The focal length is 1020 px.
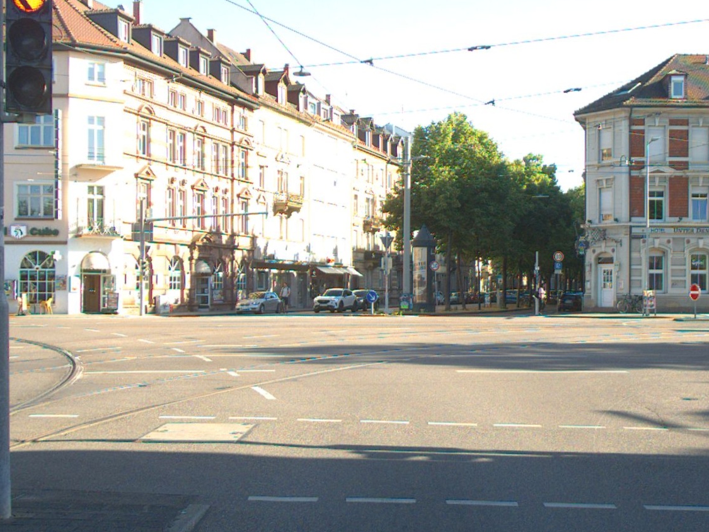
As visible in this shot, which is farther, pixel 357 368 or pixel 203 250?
pixel 203 250

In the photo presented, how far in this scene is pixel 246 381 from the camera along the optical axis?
14.7 meters

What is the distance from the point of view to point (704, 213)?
188 ft

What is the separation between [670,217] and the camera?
5692 cm

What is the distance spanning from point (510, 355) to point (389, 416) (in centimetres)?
932

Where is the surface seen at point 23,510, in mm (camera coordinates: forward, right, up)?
(6547, -2085, -1472)

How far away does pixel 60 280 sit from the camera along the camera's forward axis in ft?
191

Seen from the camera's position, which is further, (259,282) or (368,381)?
(259,282)

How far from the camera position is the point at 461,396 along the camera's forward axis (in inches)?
513

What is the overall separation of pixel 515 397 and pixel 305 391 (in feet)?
9.03

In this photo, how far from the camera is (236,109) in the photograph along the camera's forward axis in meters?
74.4

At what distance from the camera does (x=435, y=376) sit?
51.5 ft

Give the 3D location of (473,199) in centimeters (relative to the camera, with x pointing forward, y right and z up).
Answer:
(6869, 808, 431)

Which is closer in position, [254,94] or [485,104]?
[485,104]

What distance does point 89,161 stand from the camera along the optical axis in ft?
193

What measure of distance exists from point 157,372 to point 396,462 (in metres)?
8.63

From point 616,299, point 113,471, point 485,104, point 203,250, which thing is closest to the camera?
point 113,471

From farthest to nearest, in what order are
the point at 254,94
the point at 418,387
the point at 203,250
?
1. the point at 254,94
2. the point at 203,250
3. the point at 418,387

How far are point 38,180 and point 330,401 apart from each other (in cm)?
4945

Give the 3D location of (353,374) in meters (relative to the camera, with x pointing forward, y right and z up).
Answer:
(15.78, -0.01, -1.60)

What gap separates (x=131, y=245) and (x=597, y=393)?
50029mm

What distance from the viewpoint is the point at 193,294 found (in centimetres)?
6815

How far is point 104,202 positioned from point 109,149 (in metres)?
2.98
